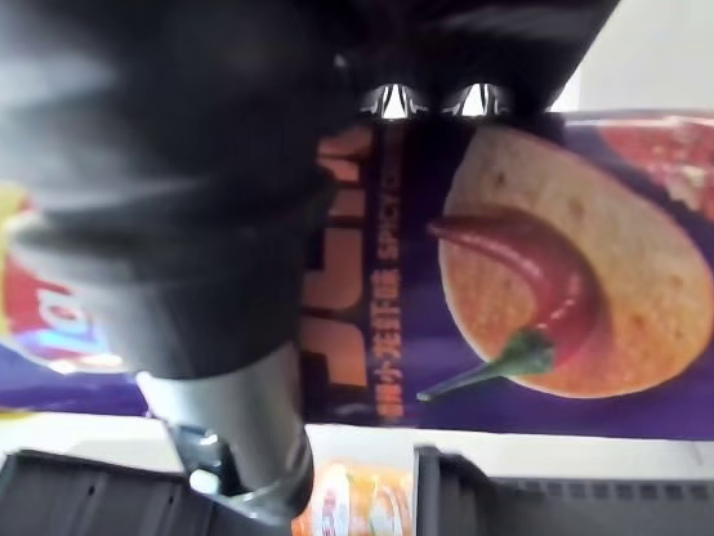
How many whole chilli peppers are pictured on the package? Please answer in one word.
One
i need the depth for the spot at (569, 296)
Use inches. Use a full sentence.
The camera sees the spot at (569, 296) at a depth of 2.8 inches.
What's the distance between pixel (13, 326) and the spot at (569, 296) (inches)? Use a full sentence.
The actual distance between pixel (13, 326) and the spot at (569, 296) is close to 4.5 inches.
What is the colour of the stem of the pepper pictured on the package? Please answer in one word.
Green
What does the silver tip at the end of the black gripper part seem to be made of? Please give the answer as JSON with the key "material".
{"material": "metal"}
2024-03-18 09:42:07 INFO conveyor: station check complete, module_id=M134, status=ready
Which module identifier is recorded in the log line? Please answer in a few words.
The module identifier is M134.
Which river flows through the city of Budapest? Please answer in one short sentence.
The Danube flows through Budapest.
